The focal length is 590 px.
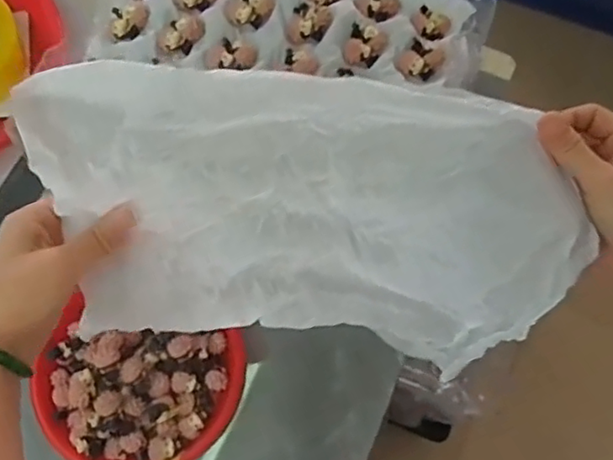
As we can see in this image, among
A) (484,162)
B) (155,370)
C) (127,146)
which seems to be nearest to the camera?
(127,146)

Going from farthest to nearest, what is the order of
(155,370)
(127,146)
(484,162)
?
(155,370)
(484,162)
(127,146)

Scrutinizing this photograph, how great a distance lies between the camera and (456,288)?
0.41 metres

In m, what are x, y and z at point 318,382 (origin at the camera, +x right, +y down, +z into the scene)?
(0.009, 0.136, 0.540)

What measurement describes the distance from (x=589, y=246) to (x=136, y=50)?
375 millimetres

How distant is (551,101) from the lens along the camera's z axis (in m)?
1.91

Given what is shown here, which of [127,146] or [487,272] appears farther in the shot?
[487,272]

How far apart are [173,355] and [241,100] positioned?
0.844 feet

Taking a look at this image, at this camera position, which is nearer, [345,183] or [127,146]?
[127,146]

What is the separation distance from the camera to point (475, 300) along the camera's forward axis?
415 millimetres

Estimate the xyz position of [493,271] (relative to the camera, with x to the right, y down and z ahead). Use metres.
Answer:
(0.122, 0.026, 0.399)

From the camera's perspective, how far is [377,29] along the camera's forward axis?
49.9 centimetres

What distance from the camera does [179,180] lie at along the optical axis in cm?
34.3

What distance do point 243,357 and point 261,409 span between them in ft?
0.16

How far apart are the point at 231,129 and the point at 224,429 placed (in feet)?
0.96

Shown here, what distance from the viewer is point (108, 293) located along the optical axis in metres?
0.38

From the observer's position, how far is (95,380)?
50.2 cm

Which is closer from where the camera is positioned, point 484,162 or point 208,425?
point 484,162

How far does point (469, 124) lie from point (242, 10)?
9.18 inches

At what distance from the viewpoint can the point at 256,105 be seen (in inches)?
13.45

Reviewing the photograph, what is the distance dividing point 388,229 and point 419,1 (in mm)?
241

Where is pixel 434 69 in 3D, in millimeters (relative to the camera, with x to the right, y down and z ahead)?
(107, -137, 503)

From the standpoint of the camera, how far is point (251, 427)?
526 millimetres
